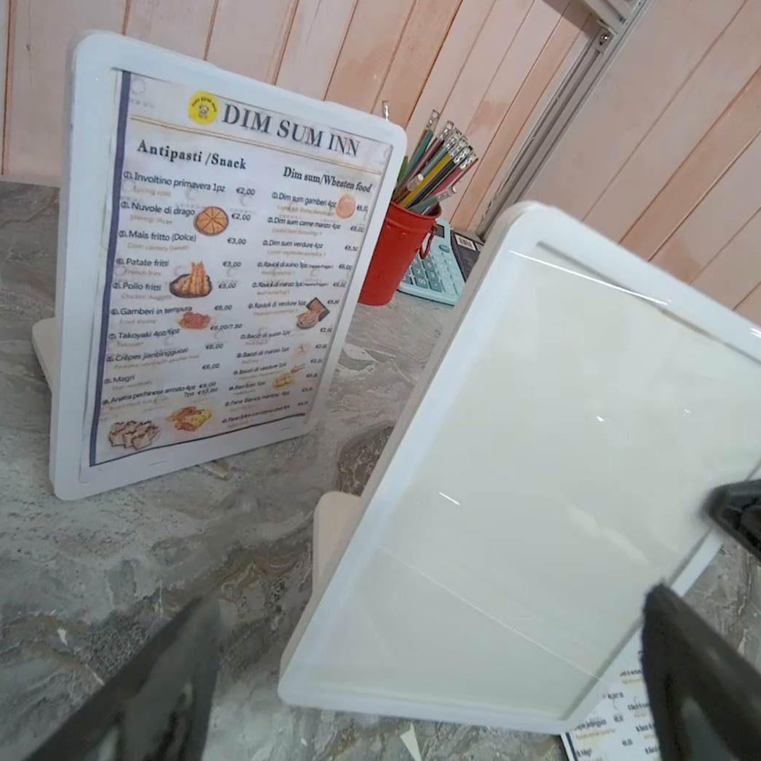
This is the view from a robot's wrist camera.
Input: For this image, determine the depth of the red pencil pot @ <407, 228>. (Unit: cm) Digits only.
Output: 49.2
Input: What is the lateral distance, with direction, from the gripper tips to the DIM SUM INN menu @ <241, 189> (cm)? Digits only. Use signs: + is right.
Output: -9.3
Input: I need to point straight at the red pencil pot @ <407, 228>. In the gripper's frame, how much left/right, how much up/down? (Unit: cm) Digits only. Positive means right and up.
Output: [-2.4, -4.8]
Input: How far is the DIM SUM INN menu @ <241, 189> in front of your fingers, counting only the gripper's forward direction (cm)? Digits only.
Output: 18.1
